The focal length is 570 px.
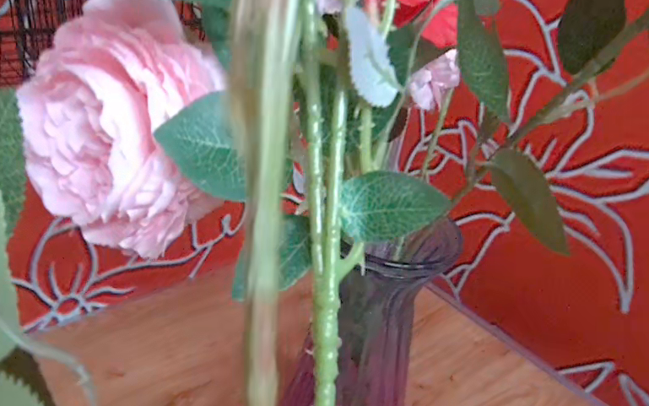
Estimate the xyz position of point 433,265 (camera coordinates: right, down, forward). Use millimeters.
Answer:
(71, 41, 392)

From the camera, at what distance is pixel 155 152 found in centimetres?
16.0

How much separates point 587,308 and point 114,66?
657 millimetres

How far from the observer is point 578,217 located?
2.225 feet

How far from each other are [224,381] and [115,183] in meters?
0.422

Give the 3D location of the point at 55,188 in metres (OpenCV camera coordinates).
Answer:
(-0.083, -0.004, 0.168)

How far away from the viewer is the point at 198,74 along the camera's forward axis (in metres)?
0.167

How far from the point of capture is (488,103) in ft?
0.797

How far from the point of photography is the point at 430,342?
2.143 feet

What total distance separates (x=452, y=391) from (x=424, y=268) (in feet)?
0.838

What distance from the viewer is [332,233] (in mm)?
163

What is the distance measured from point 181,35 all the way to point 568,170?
0.595 metres

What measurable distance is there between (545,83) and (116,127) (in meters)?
0.611

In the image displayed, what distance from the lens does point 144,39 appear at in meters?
0.165

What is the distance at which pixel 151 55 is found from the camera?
16.3cm

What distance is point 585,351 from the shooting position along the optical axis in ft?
2.289

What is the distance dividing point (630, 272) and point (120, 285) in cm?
56.2

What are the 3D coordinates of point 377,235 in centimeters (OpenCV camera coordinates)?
(1.5, 0.9, 17.1)
